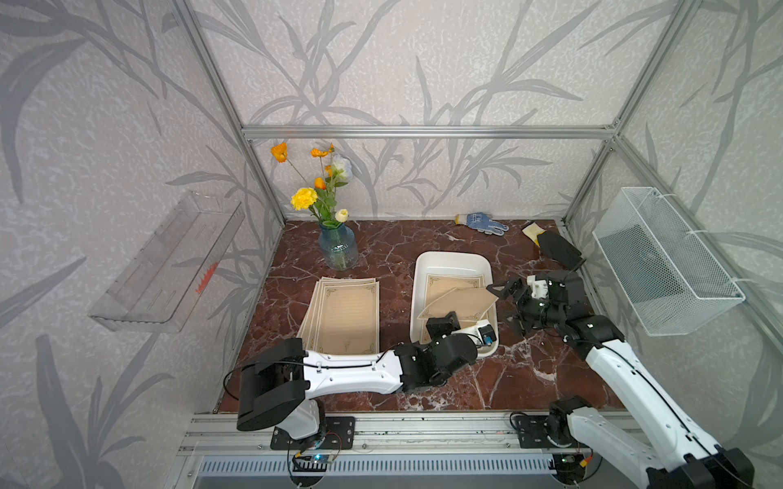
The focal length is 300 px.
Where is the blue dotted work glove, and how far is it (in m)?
(476, 221), 1.203 m
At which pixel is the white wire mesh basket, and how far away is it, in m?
(689, 293), 0.598 m
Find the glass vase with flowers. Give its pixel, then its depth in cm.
(339, 248), 99.7 cm
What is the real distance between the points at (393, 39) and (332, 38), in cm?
16.0
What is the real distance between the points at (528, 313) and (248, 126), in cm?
98.5
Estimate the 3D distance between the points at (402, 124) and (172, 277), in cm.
75.6
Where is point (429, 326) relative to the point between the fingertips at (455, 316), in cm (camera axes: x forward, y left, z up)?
-8.8, 7.2, -0.3
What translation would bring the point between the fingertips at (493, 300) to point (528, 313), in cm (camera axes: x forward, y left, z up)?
-10.3, -5.2, -0.9
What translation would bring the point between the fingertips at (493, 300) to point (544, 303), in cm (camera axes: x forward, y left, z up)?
-11.9, -8.1, 1.6
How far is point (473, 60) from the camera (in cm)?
82.8
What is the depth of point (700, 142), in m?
0.708
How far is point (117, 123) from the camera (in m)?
0.582
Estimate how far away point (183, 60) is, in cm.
74.7
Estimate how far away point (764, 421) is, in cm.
58.3
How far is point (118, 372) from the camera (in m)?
0.589
